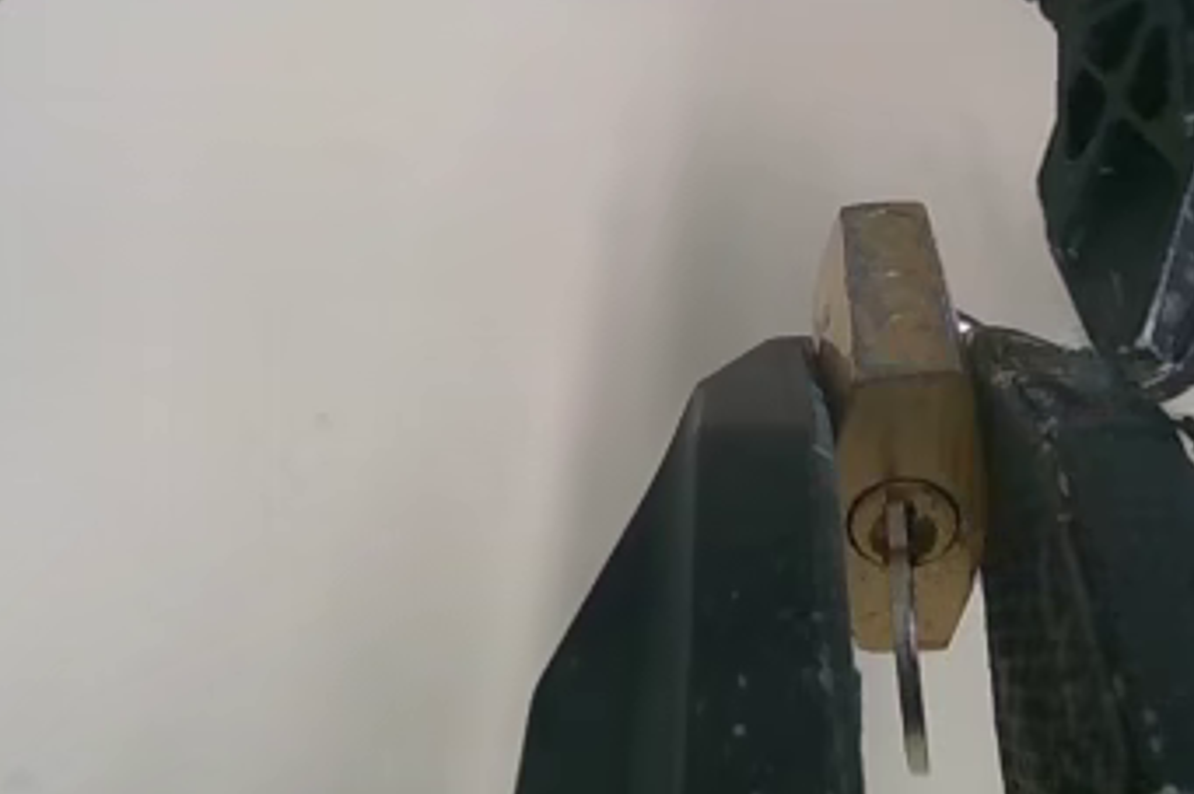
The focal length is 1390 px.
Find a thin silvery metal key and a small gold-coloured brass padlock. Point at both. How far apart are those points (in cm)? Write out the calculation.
Thin silvery metal key: at (908, 676), depth ≈ 9.8 cm
Small gold-coloured brass padlock: at (898, 431), depth ≈ 9.5 cm
Gap in the image plane ≈ 1.8 cm
Depth gap = 9.8 - 9.5 = 0.3 cm
Straight-line distance = sqrt(gap in the image plane^2 + depth gap^2) = sqrt(1.8^2 + 0.3^2) = 1.8 cm
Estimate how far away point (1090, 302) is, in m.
0.128
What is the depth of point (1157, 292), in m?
0.119
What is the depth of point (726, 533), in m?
0.073
